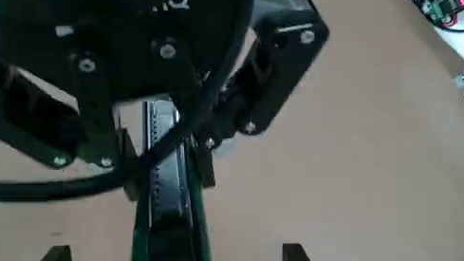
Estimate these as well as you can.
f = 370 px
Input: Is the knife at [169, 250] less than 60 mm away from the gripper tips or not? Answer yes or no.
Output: Yes.
